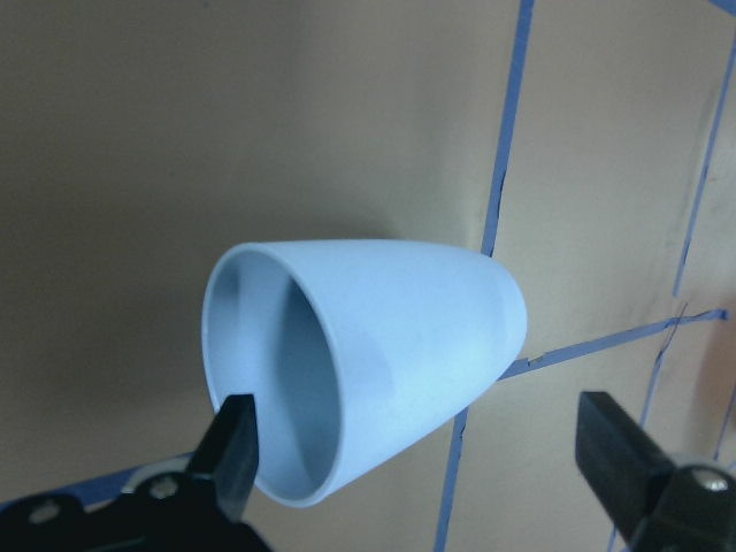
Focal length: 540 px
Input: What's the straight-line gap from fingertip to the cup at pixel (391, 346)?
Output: 2.3 cm
